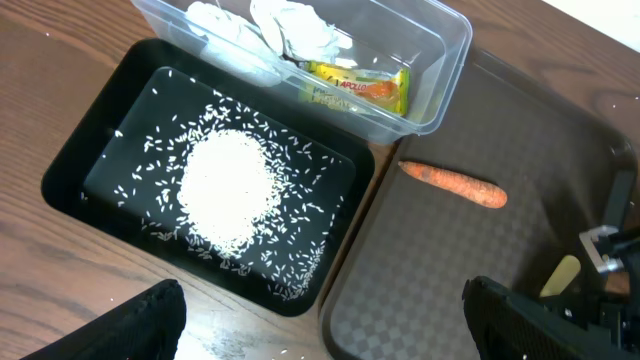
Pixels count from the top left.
Which way does the black tray at pixel 163,85 travel if it's shoved outward, away from the photo's middle, left or right? Return JSON. Answer: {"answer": "left"}
Which half of the picture would contain the carrot at pixel 476,190, right or left, after a flip that keeps the top and bottom edges where they are? Return JSON. Answer: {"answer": "left"}
